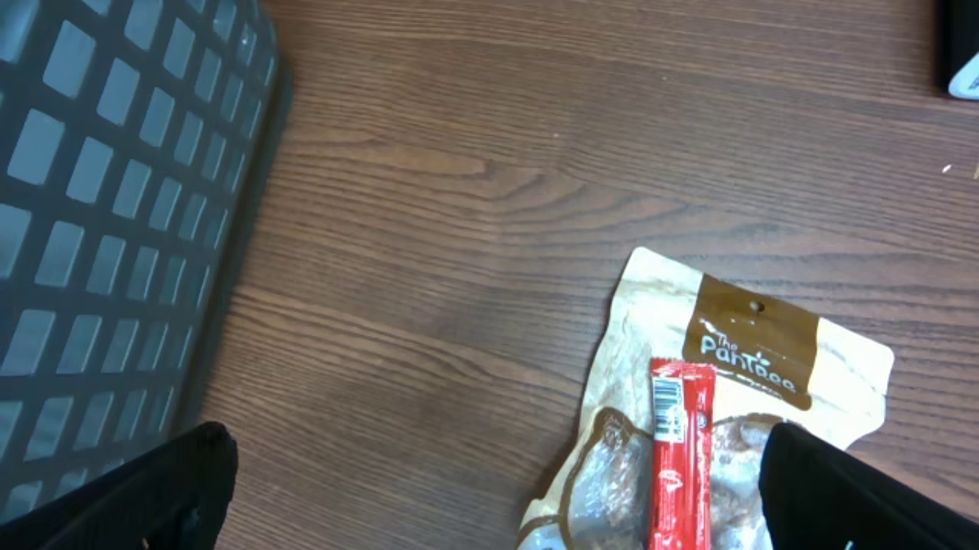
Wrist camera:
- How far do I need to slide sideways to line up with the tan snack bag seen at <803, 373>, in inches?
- Right 6.7 inches
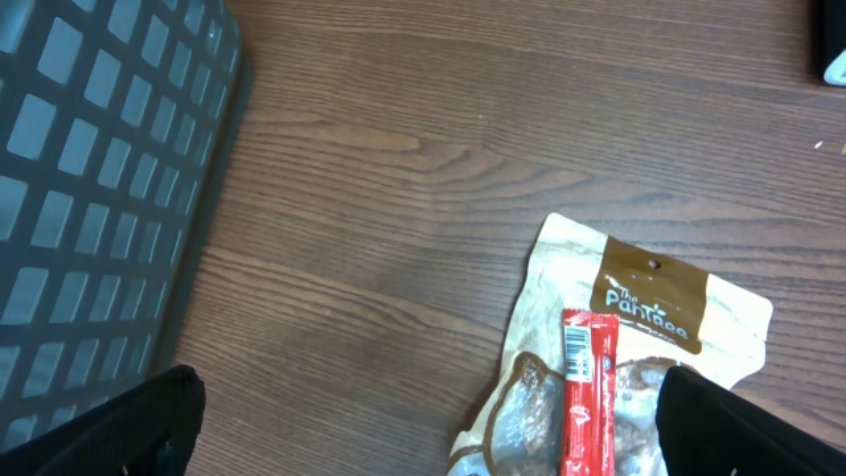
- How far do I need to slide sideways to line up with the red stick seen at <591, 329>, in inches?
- Right 4.0 inches
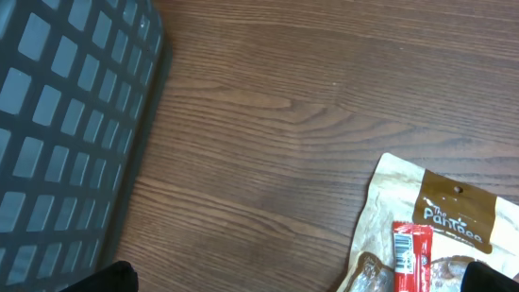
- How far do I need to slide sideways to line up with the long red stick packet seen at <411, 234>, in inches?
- Right 4.0 inches
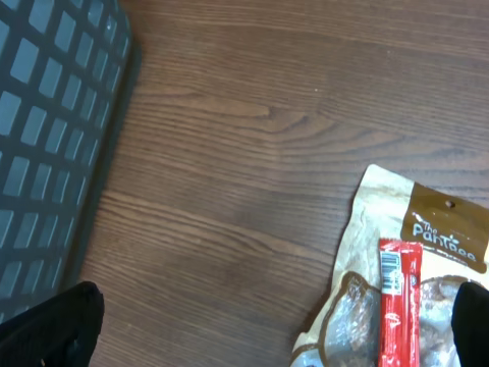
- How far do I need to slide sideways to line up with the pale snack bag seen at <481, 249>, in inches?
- Right 6.7 inches
